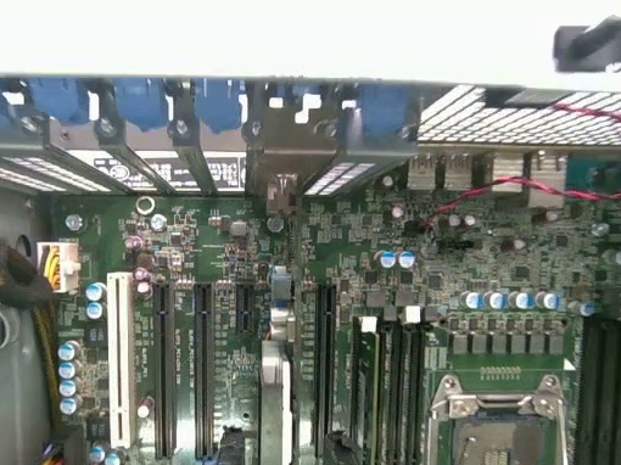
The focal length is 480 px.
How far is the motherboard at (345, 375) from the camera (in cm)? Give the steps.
True size ≈ 27.1 cm
Edges: (62, 394), (581, 361)
Apparent size = √((581 - 62)² + (394 - 361)²) = 520 px
Distance = focal length × true size / apparent size = 480 × 27.1 / 520 = 25.0 cm
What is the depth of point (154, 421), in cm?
24.6
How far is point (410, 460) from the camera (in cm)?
25.3
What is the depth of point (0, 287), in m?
0.18
